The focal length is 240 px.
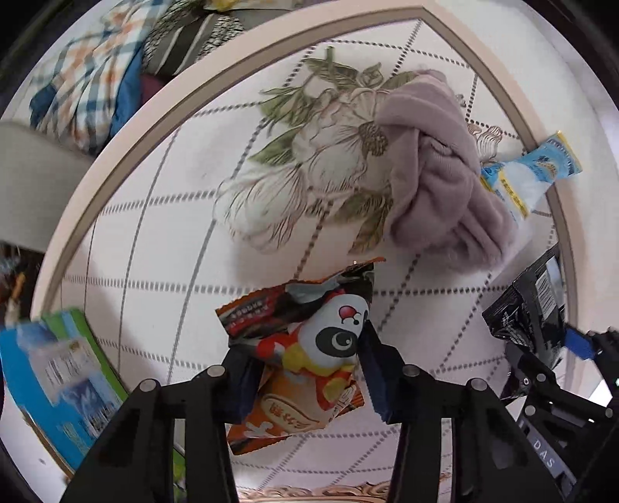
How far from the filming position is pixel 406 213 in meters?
0.091

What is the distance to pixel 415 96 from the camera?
75 mm

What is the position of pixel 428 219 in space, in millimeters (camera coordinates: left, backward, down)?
(-46, -84, -17)

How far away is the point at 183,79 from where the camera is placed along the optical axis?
0.358 feet

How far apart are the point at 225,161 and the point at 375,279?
10.4 cm

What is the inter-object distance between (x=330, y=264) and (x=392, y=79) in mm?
120

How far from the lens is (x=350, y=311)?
94 mm

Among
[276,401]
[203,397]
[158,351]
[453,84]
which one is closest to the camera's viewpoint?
[203,397]

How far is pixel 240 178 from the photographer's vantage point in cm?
11.8

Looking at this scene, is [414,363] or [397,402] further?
[414,363]

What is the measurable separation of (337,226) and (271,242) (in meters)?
0.035

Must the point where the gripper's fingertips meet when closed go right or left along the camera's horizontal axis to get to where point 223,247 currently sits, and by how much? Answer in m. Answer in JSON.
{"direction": "left", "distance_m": 0.048}

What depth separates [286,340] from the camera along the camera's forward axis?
8.4 cm

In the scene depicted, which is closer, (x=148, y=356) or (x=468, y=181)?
(x=468, y=181)

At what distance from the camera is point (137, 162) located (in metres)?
0.119

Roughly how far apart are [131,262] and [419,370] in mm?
175

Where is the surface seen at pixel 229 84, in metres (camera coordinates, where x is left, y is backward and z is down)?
(0.051, -0.111, -0.111)

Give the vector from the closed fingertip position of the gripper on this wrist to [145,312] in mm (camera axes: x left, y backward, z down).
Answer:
(114, -1, -1)

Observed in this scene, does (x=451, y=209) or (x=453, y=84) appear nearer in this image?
(x=451, y=209)

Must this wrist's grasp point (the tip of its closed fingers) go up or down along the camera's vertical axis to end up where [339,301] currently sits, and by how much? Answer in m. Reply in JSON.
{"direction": "up", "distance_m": 0.019}

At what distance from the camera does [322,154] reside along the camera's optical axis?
11.4 centimetres

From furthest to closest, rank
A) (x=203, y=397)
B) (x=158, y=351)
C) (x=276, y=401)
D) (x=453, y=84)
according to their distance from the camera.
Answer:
(x=158, y=351) → (x=453, y=84) → (x=276, y=401) → (x=203, y=397)

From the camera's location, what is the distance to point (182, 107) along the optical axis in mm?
113

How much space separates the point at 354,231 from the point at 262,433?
106 millimetres

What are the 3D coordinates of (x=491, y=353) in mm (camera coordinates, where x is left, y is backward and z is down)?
(-127, -122, 63)

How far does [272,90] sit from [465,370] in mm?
216

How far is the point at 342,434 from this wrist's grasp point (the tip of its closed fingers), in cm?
8.9
